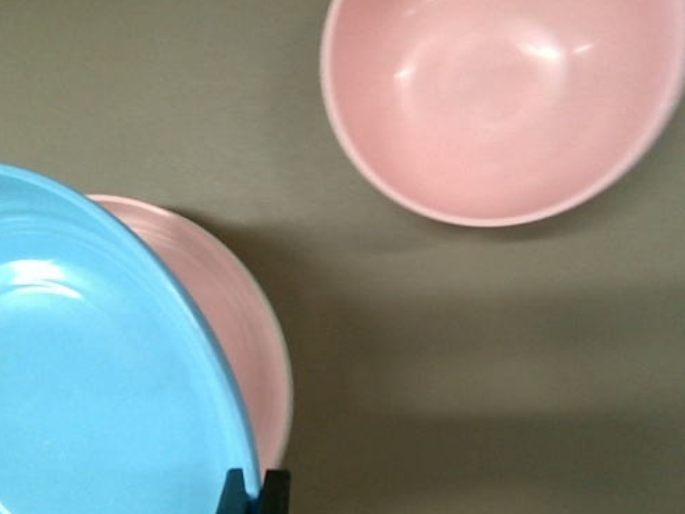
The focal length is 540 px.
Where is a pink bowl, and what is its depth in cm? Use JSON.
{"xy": [492, 97], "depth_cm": 24.9}
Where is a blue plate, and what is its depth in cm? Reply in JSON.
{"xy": [45, 402], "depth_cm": 18.2}
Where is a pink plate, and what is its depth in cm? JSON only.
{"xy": [239, 313], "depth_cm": 27.5}
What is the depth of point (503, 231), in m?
0.26
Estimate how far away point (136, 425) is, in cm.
17.2
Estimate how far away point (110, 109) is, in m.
0.31
